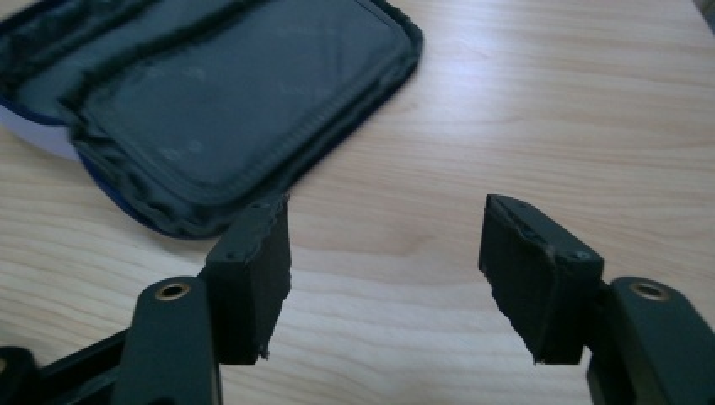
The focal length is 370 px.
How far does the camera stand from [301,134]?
0.661 ft

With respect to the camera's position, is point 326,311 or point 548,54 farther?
point 548,54

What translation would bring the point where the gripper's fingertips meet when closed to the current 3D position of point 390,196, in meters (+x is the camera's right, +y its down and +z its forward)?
(0.009, -0.010, 0.084)

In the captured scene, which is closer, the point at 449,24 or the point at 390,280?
the point at 390,280

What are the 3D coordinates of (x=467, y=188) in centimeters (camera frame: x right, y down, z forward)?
(6.0, -0.8, 19.8)

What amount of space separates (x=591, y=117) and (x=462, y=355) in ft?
0.571

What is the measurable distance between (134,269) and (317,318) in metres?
0.092

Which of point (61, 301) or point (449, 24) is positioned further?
point (449, 24)

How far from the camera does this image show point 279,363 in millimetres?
150

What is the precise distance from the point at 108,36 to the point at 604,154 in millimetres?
328

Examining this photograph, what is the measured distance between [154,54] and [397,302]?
21.8 cm

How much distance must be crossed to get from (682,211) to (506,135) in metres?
0.096

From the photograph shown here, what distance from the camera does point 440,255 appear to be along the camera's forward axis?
176 mm

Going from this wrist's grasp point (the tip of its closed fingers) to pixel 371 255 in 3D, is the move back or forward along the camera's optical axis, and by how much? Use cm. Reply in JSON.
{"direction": "forward", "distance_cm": 6.4}

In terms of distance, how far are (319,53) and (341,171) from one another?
0.089m

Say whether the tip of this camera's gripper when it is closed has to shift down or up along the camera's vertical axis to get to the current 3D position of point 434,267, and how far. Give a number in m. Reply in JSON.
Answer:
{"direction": "down", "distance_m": 0.024}

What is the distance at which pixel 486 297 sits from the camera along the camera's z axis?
0.164m

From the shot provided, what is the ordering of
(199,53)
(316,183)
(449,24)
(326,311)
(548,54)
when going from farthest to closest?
(449,24), (548,54), (199,53), (316,183), (326,311)

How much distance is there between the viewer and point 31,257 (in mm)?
177

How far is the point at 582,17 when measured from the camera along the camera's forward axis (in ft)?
0.964

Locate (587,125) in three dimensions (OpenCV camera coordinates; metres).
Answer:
(0.142, -0.047, 0.224)

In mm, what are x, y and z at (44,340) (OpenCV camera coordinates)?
(-133, 59, 155)

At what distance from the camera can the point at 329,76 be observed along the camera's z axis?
0.748 feet

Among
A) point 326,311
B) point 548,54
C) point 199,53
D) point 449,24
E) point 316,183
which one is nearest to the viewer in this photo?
point 326,311

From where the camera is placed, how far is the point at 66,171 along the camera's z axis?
0.208 metres

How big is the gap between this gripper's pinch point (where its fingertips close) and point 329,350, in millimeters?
71

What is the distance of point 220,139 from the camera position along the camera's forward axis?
0.199 m
